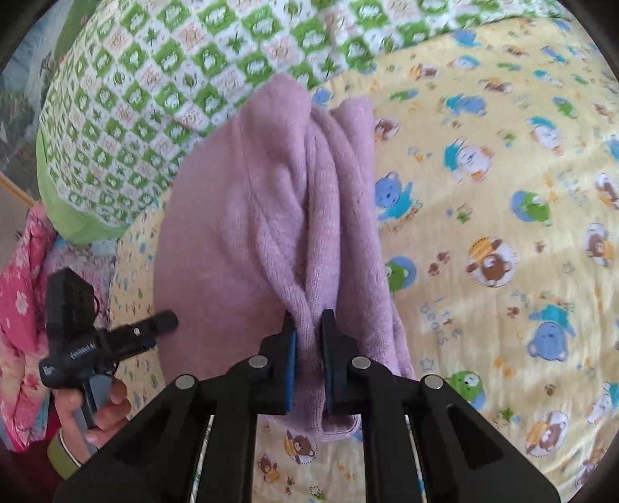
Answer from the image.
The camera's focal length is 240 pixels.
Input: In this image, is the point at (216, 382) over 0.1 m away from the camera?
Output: No.
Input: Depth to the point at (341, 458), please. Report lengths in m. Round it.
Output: It's 0.11 m away.
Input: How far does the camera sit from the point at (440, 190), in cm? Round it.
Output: I'd estimate 13 cm.
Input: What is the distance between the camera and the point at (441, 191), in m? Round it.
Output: 0.13 m.
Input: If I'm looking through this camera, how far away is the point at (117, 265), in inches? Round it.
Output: It's roughly 20 in from the lens.
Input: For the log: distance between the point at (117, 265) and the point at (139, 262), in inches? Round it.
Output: Approximately 9 in.
